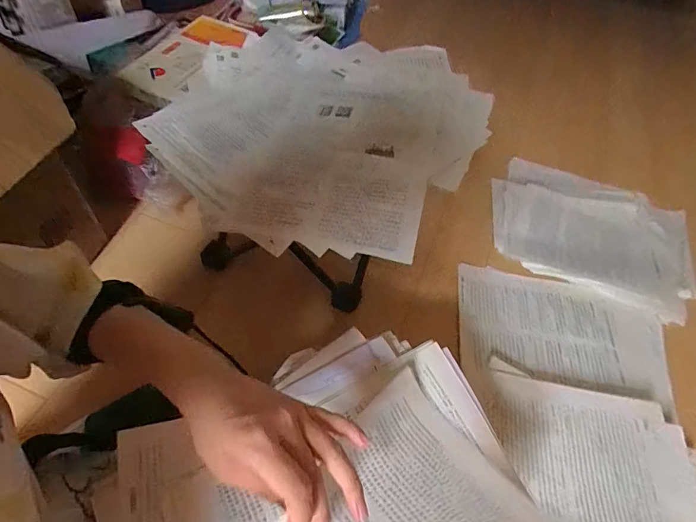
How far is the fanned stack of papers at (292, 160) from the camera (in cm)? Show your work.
Edge pixels: (136, 125), (469, 165)
Physical size ~ 42.4 cm
Size in the image = sqrt((469 - 136)**2 + (165 - 125)**2) = 335 px
Focal length ~ 420 px
Distance = focal length * physical size / size in the image = 420 * 42.4 / 335 = 53.2 cm
